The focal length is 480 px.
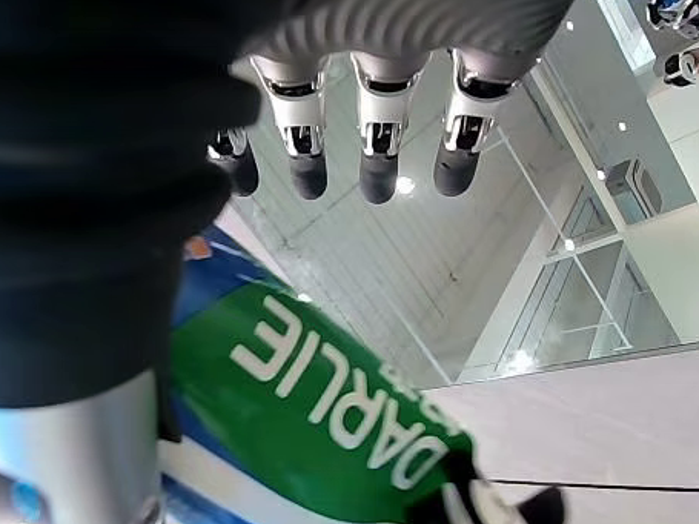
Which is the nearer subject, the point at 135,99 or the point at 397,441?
the point at 135,99

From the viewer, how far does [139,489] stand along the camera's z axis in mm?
80

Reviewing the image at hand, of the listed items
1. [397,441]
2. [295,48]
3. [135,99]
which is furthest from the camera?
[397,441]

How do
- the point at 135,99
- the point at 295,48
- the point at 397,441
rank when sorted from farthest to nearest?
the point at 397,441 > the point at 295,48 > the point at 135,99

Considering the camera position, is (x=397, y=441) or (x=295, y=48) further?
(x=397, y=441)

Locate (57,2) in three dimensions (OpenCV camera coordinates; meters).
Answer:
(-0.027, -0.024, 0.047)

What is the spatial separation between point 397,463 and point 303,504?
0.025m

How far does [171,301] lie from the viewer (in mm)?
72

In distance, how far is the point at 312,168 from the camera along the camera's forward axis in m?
0.193

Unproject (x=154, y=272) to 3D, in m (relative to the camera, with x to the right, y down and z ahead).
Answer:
(-0.026, 0.001, 0.064)

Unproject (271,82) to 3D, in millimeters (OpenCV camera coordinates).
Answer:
(-24, -54, 153)

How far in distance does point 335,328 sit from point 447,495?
51 millimetres

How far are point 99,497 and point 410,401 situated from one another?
0.075m

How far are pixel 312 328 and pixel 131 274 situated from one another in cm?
6.3

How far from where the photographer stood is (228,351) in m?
0.107

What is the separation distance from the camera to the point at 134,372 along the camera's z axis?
0.217ft

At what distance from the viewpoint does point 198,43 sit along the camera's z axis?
0.206 ft

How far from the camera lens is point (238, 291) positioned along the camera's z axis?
0.369 feet

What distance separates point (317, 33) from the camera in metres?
0.092

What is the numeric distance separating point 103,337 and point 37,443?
0.021 m

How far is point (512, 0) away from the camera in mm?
86

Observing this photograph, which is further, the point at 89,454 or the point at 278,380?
the point at 278,380

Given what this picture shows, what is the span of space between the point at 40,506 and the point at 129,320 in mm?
35
